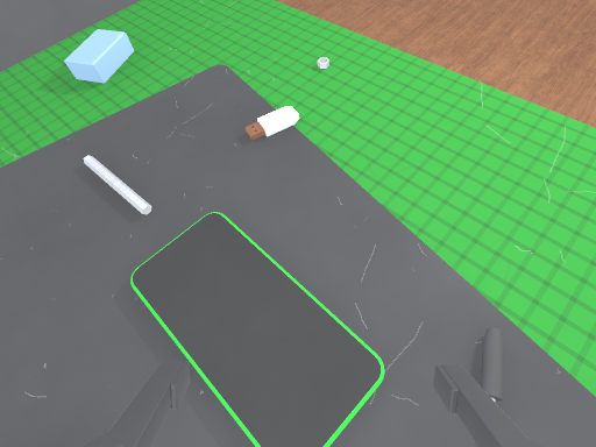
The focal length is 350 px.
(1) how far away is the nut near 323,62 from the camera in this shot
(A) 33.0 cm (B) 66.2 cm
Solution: A
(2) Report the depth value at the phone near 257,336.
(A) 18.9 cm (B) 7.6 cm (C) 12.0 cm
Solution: A
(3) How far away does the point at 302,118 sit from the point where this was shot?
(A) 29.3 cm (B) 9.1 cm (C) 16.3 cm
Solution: A
